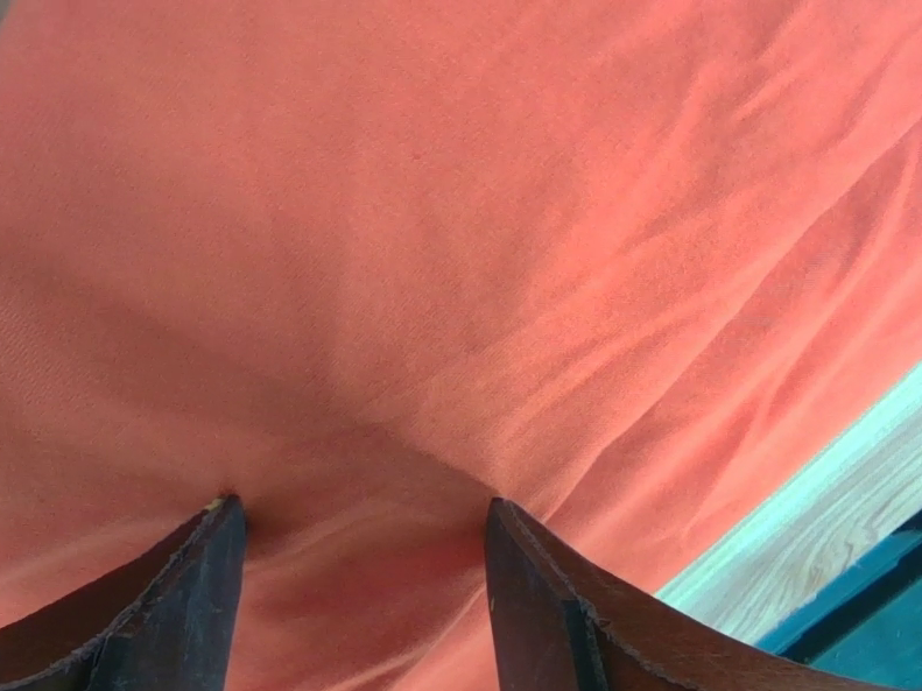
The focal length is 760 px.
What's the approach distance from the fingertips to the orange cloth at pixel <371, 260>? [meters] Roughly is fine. Around 0.02 meters
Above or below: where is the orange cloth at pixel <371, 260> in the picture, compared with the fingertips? Above
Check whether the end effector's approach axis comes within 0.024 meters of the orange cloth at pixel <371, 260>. No
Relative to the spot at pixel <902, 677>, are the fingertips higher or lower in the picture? Higher
